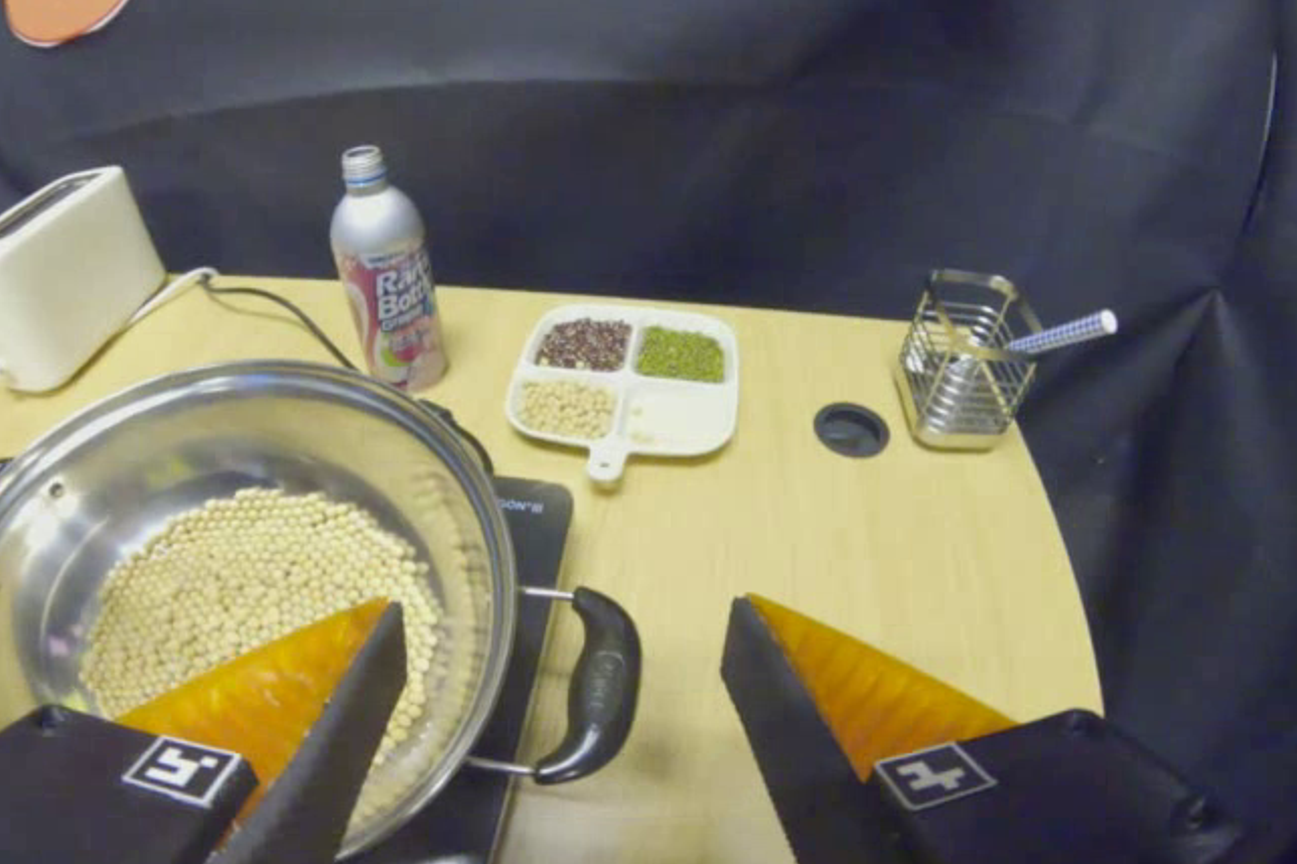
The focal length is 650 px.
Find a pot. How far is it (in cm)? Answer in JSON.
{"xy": [248, 423], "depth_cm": 28.6}
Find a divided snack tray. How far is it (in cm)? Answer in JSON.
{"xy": [669, 413], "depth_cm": 42.8}
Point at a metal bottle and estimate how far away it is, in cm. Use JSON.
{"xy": [383, 262], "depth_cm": 40.9}
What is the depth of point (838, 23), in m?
0.46
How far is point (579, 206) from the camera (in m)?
0.64
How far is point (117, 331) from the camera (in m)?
0.58
